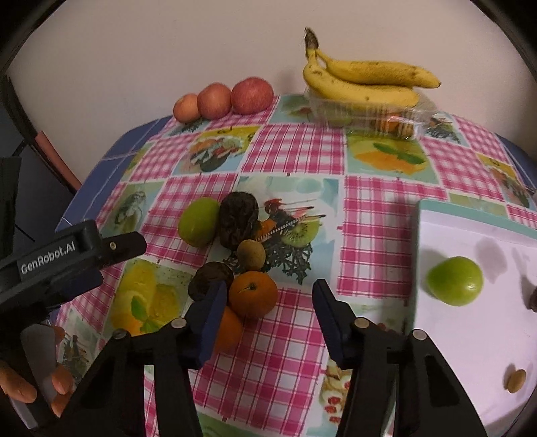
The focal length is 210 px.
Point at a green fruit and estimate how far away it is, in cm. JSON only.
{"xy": [196, 228], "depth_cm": 17.9}
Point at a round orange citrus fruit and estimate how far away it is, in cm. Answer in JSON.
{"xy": [252, 291], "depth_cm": 13.9}
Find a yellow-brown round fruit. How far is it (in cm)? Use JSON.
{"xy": [250, 252], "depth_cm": 16.7}
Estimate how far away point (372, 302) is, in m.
0.139
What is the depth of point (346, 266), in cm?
16.0
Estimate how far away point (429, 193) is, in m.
0.165
